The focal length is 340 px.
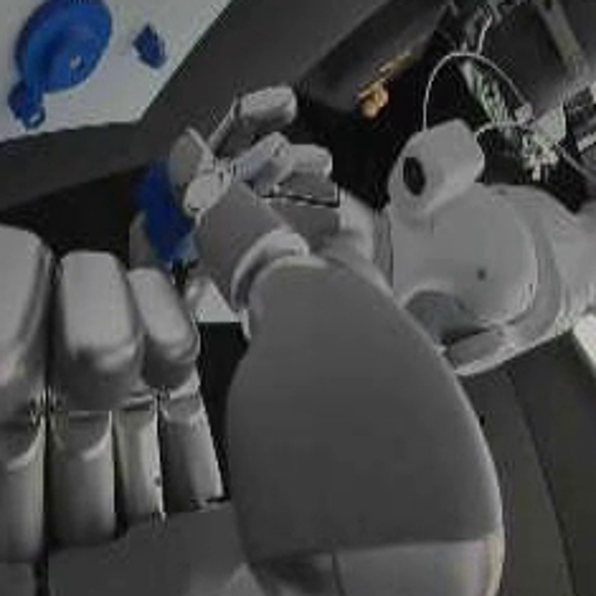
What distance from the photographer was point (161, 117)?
0.367 metres

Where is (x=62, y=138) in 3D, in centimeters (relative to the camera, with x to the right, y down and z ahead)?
(-19.9, -11.6, 23.8)

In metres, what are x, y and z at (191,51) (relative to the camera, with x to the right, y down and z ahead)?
(-0.096, -0.195, 0.292)

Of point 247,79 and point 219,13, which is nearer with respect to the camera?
point 219,13

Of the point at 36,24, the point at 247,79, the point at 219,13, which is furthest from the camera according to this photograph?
the point at 247,79

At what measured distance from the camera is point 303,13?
390 millimetres

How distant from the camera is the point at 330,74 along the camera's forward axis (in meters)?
1.332

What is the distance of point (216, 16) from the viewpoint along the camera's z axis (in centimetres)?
26.5

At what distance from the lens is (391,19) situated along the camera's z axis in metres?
1.175

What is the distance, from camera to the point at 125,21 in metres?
0.180

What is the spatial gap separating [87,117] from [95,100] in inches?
0.79

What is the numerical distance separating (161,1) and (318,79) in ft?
4.207

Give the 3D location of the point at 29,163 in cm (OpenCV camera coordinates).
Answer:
(-22.4, -9.7, 22.3)

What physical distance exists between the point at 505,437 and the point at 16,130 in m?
2.575

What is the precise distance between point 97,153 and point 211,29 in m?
0.163

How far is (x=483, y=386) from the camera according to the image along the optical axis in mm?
2369

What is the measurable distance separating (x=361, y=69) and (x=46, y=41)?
1.409 meters

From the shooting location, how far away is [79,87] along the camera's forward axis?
197 millimetres

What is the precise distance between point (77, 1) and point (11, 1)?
0.114 ft

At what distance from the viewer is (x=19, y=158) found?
0.676ft

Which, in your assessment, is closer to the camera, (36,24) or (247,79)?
(36,24)

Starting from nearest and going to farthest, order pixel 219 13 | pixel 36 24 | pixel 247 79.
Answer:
pixel 36 24 < pixel 219 13 < pixel 247 79
